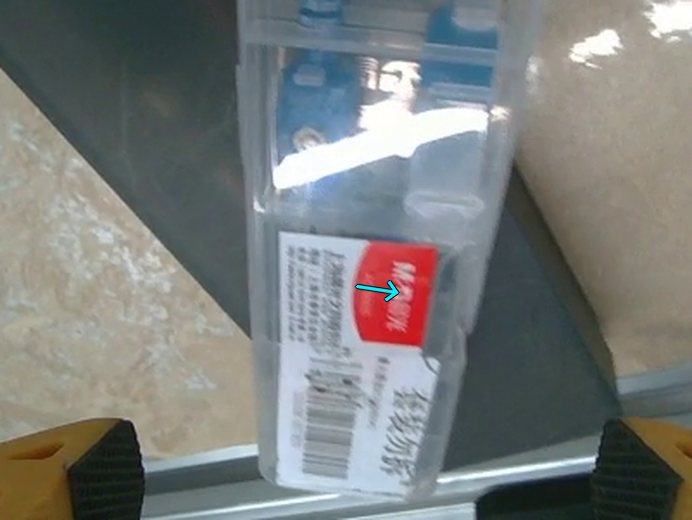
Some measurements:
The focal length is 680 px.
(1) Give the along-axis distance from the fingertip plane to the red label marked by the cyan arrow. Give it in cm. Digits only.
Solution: 3.0
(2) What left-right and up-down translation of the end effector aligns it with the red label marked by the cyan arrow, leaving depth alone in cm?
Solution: 0.3 right, 0.9 up
